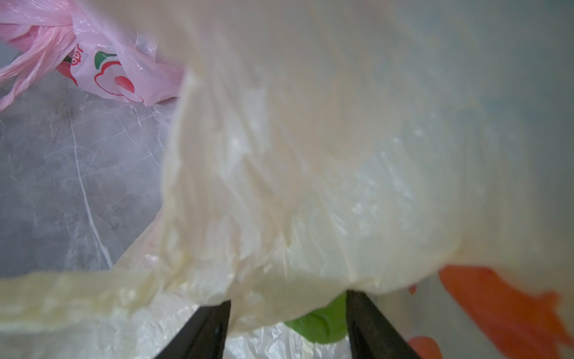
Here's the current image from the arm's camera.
**Question:** How far apart are pixel (49, 106) and pixel (94, 21) in real space, point to point, in centimetres?
**Answer:** 23.1 cm.

**Question:** Which has the larger depth value, pixel (91, 37) or pixel (136, 151)?
**Answer:** Pixel (136, 151).

**Question:** Which is closer to the camera if you compare pixel (49, 106) and pixel (55, 197)?
**Answer:** Pixel (55, 197).

**Question:** Between pixel (384, 346) and pixel (94, 21), which is further from where the shot was taken?
**Answer:** Pixel (94, 21).

**Question:** From the camera's point of view, is pixel (209, 323) more than 10 cm away?
**Answer:** No.

**Question:** Work out how far pixel (384, 346) is from pixel (55, 197). In centimetres, please.
**Answer:** 37.1 cm.

**Question:** What's the length of the vector from pixel (136, 151) to pixel (91, 37), in centimetres?
**Answer:** 11.2 cm.

